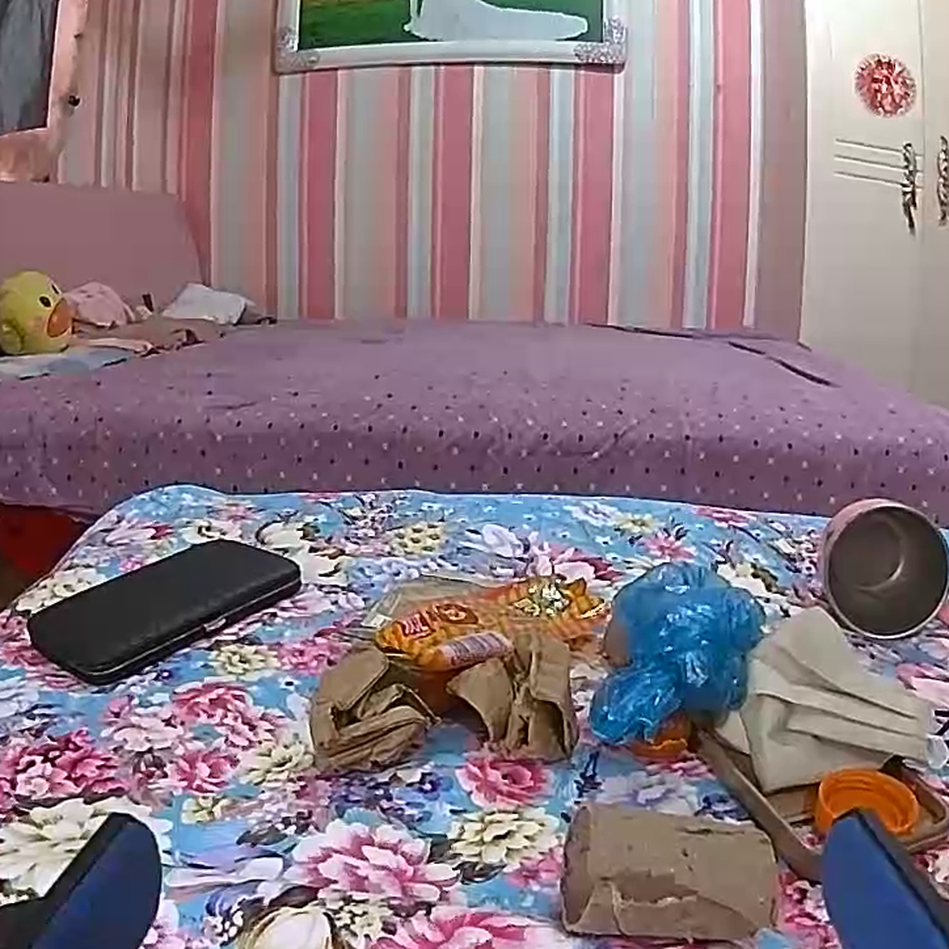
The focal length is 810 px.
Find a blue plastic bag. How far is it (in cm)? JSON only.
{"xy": [678, 653], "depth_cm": 30.1}
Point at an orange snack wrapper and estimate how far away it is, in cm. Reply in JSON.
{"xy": [488, 616], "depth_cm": 38.5}
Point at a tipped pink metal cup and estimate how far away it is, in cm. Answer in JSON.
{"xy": [888, 568], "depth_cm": 45.6}
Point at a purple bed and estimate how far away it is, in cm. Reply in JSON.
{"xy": [435, 417], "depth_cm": 114.7}
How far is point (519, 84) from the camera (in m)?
2.606
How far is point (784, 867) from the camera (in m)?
0.264
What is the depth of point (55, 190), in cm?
198.4
